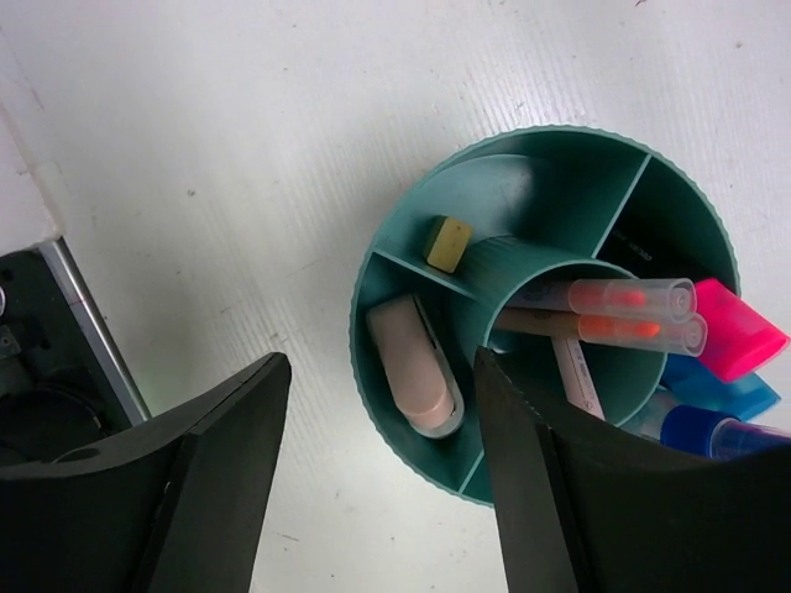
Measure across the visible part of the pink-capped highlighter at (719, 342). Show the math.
Physical size ≈ 2.6 cm
Edges: (703, 363), (748, 305)
Size in the image = √((748 − 703)² + (363 − 305)²) = 73 px
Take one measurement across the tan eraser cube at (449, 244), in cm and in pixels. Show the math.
Physical size ≈ 1.3 cm
Edges: (435, 238), (463, 251)
Size in the image = √((463 − 435)² + (251 − 238)²) = 31 px
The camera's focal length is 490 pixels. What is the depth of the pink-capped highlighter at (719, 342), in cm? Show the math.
Distance = focal length × physical size ÷ size in the image = 490 × 2.6 ÷ 73 = 17.5 cm
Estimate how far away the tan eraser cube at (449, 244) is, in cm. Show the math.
Distance = focal length × physical size ÷ size in the image = 490 × 1.3 ÷ 31 = 20.5 cm
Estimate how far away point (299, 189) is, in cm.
26.1
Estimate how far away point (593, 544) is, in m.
0.06
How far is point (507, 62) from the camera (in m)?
0.25
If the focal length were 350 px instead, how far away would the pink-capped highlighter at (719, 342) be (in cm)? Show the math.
Distance = focal length × physical size ÷ size in the image = 350 × 2.6 ÷ 73 = 12.5 cm
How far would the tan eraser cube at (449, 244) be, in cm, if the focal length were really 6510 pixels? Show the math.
Distance = focal length × physical size ÷ size in the image = 6510 × 1.3 ÷ 31 = 273.0 cm
